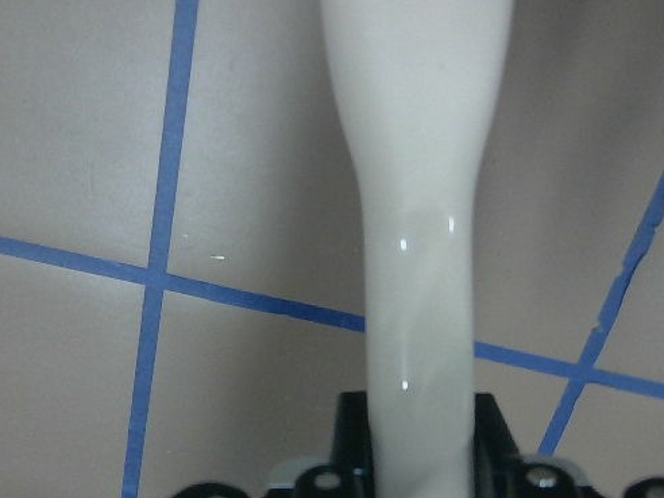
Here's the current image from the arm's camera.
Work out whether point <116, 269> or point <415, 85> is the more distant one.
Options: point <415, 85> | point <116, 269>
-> point <116, 269>
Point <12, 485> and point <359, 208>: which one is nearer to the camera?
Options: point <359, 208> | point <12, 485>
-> point <359, 208>
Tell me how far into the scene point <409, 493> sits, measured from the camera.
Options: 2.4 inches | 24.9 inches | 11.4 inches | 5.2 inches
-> 5.2 inches
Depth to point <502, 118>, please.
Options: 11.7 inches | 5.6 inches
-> 11.7 inches
